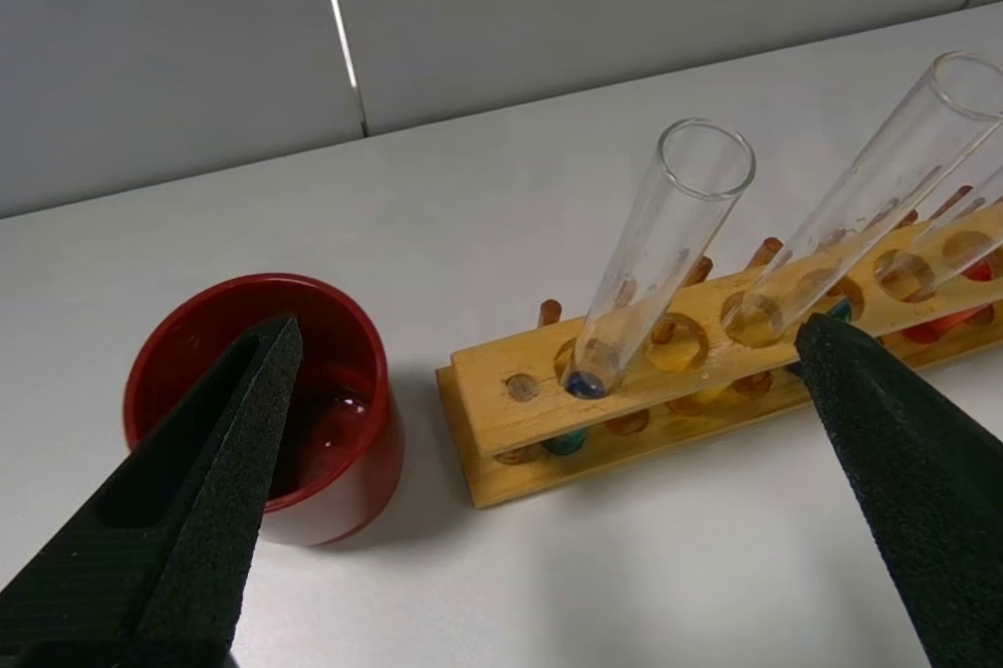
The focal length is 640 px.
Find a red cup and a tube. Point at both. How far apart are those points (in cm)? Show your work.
Red cup: at (324, 479), depth ≈ 19.0 cm
Tube: at (965, 98), depth ≈ 13.1 cm
Difference in the image plane ≈ 17.3 cm
Depth difference = 19.0 − 13.1 = 5.9 cm
Straight-line distance = √(difference in the image plane² + depth difference²) = √(17.3² + 5.9²) = 18.3 cm
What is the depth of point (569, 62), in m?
0.366
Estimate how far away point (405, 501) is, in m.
0.277
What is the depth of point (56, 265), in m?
0.327
